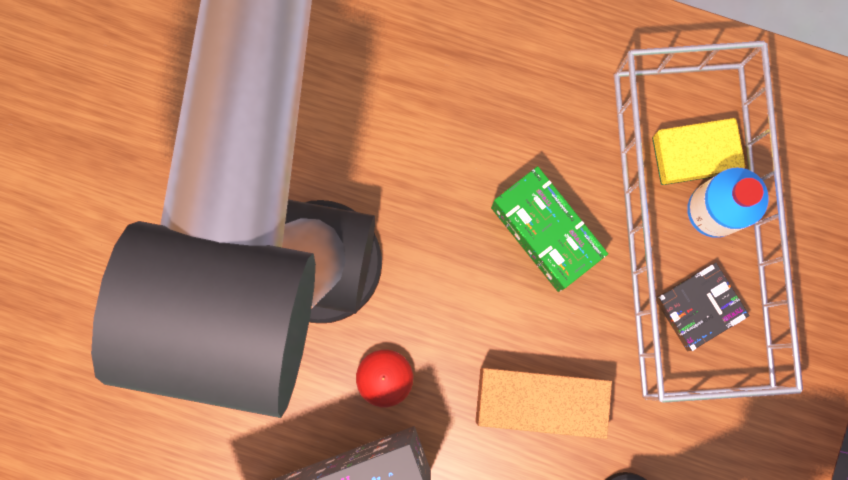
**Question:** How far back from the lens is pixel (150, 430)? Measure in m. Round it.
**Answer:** 1.3

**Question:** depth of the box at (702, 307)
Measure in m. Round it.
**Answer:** 1.3

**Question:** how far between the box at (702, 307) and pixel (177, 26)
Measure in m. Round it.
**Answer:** 0.7

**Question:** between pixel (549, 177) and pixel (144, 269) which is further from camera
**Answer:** pixel (549, 177)

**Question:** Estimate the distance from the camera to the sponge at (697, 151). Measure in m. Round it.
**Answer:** 1.3

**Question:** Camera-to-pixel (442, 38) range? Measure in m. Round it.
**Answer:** 1.4

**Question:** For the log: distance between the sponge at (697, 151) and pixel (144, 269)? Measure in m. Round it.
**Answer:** 0.8

